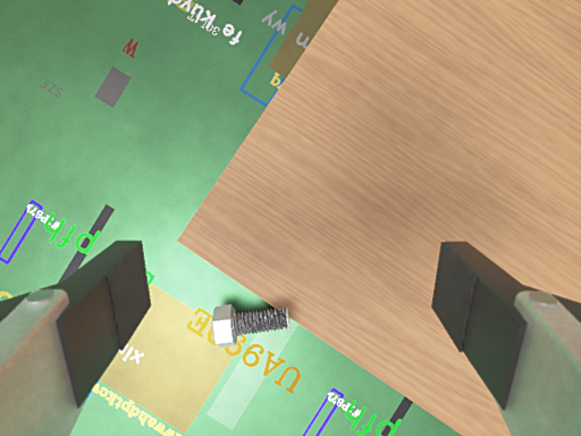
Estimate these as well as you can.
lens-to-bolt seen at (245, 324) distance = 7.5 inches
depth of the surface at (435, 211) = 7.9 inches
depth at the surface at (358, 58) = 7.9 inches
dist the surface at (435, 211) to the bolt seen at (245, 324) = 4.6 inches
